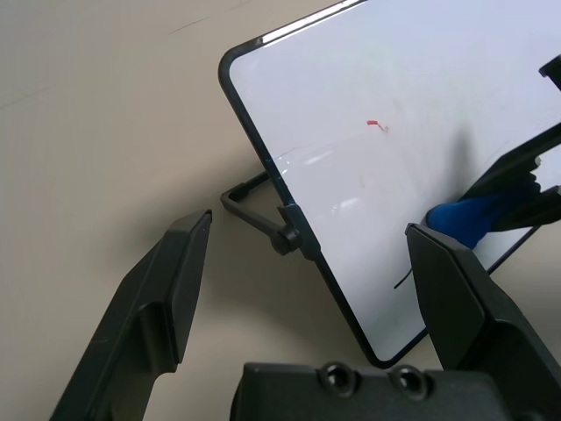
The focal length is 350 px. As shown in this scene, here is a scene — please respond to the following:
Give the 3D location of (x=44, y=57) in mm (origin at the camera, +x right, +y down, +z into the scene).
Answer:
(-225, -148, 328)

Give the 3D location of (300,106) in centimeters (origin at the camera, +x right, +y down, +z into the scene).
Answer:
(1.1, -5.6, 18.4)

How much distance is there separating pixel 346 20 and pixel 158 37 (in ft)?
0.760

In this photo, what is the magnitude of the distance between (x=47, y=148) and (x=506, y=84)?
38.4cm

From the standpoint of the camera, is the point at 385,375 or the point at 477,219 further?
the point at 477,219

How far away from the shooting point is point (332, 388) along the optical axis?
0.058 metres

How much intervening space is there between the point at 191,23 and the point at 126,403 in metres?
0.379

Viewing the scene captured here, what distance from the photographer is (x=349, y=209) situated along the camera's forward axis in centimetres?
19.9

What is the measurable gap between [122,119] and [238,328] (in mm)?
220

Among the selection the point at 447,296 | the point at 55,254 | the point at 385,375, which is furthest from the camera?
the point at 55,254

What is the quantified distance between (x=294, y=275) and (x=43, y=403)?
178mm

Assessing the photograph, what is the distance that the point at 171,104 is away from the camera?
33.0 centimetres

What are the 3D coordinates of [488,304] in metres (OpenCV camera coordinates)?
(0.049, 0.021, 0.080)

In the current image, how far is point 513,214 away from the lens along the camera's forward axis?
22.9 centimetres

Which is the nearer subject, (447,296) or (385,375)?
(385,375)

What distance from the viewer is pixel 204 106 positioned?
1.099ft

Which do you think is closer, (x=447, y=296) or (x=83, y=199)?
(x=447, y=296)

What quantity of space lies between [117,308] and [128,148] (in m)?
0.267

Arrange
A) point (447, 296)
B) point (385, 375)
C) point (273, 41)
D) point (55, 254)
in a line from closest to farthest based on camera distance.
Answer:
point (385, 375) < point (447, 296) < point (273, 41) < point (55, 254)

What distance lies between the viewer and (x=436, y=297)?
0.102 metres

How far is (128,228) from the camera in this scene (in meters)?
0.277

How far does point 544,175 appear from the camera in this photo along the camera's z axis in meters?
0.270

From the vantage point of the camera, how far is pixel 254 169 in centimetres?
30.6
